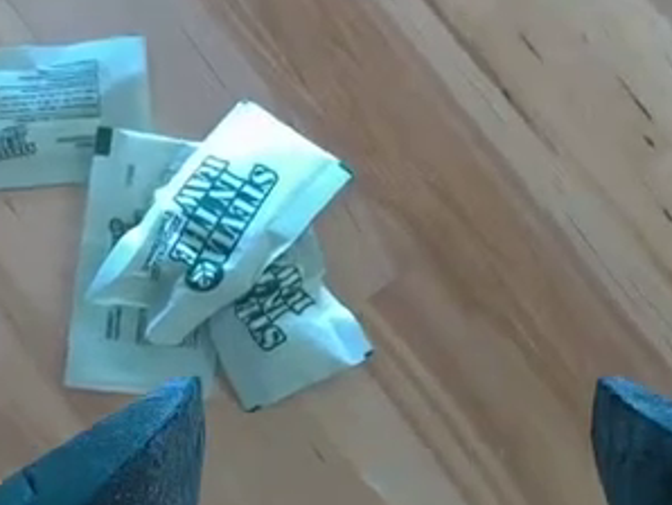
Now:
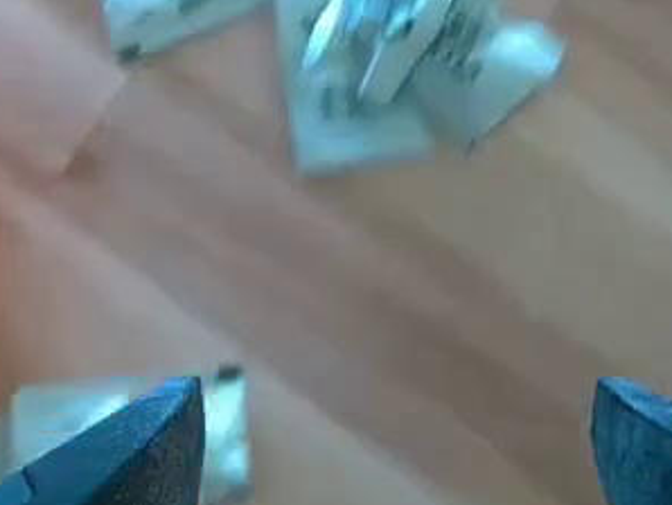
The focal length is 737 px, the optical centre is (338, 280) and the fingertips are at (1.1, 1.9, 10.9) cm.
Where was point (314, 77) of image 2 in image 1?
[101, 300]
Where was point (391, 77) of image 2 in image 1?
[185, 322]
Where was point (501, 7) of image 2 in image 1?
[323, 279]
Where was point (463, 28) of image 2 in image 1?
[276, 291]
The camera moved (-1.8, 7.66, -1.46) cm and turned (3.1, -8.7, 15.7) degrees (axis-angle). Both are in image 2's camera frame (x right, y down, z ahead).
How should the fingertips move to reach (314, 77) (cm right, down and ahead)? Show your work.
Match in image 1: (101, 300)
Lens distortion: small
Corrected for the turn = (101, 300) rotated by (-3.1, 8.7, -15.7) degrees = (236, 385)
Parallax in y = 385 - 77 = 308 px
Pixels from centre = 385 - 280 = 105 px
Depth = (focal length * move down - pixels from centre * move ahead) / parallax = (737 * 7.66 - 105 * (-1.46)) / 308 = (5645.42 - (-153.3)) / 308 = 5798.72 / 308 = 18.8 cm
Right of the camera = (x - centre x) * depth / focal length = (314 - 338) * 18.8 / 737 = -0.6 cm
Down from the camera = (y - centre y) * depth / focal length = (77 - 280) * 18.8 / 737 = -5.2 cm
Offset = (right, down, depth) - fingertips = (-0.6, -5.2, 18.8) - (1.1, 1.9, 10.9) = (-1.7, -7.1, 7.9) cm
Between the fingers? no
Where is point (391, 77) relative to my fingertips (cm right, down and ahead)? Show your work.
Match in image 1: (185, 322)
Lens distortion: small
Corrected for the turn = (185, 322) rotated by (-3.1, 8.7, -15.7) degrees = (319, 385)
Parallax in y = 385 - 77 = 308 px
Pixels from centre = 385 - 280 = 105 px
Depth = (focal length * move down - pixels from centre * move ahead) / parallax = (737 * 7.66 - 105 * (-1.46)) / 308 = (5645.42 - (-153.3)) / 308 = 5798.72 / 308 = 18.8 cm
Right of the camera = (x - centre x) * depth / focal length = (391 - 338) * 18.8 / 737 = 1.4 cm
Down from the camera = (y - centre y) * depth / focal length = (77 - 280) * 18.8 / 737 = -5.2 cm
Offset = (right, down, depth) - fingertips = (1.4, -5.2, 18.8) - (1.1, 1.9, 10.9) = (0.3, -7.1, 7.9) cm
Between the fingers? no
